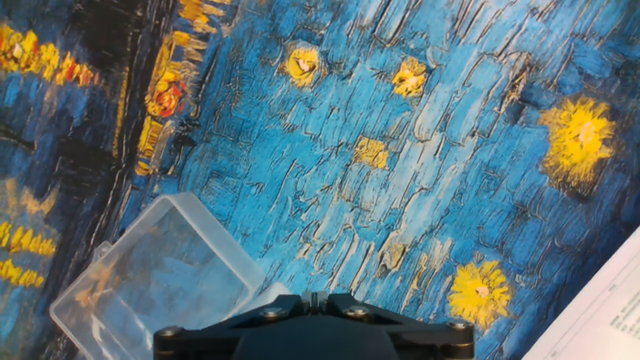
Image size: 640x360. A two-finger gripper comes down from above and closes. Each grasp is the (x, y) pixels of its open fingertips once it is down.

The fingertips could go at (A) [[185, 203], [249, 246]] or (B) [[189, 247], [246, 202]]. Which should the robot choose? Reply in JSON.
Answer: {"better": "B", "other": "too_narrow"}

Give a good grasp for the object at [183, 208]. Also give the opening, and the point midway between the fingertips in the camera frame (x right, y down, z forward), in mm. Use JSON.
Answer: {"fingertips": [[208, 266], [253, 207]], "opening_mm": 54, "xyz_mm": [-64, 43, 311]}

